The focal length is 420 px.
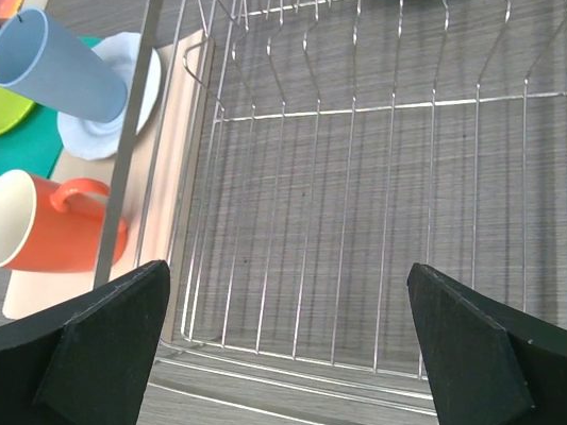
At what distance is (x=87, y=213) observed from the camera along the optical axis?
0.363 metres

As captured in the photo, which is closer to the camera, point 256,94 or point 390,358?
point 390,358

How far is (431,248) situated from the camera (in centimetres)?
30.2

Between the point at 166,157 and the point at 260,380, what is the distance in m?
0.226

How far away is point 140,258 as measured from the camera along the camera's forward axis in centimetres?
39.5

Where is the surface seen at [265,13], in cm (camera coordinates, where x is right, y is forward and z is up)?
(-1.8, 42.0, 19.9)

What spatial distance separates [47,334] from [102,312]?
1.9 cm

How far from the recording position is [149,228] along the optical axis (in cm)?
39.9

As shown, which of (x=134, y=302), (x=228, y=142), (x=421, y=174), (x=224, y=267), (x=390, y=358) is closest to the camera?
(x=134, y=302)

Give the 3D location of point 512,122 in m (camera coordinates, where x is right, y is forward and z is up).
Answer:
(0.168, 0.301, 0.066)

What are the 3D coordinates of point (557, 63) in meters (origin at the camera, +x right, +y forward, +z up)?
(0.200, 0.299, 0.109)

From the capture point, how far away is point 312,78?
1.241 ft

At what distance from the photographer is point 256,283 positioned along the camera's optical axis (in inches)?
13.87

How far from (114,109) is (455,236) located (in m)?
0.360

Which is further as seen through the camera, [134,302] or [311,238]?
[311,238]

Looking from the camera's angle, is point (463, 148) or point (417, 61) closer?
point (463, 148)

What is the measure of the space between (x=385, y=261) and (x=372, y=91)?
0.145m

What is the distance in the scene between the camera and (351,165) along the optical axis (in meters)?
0.344

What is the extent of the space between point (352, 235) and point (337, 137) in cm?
8.6

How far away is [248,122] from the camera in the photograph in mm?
397

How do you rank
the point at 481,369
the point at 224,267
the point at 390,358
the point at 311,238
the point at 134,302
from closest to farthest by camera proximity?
the point at 481,369 → the point at 134,302 → the point at 390,358 → the point at 311,238 → the point at 224,267

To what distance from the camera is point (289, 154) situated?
37.0 cm

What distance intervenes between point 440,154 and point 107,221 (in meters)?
0.250
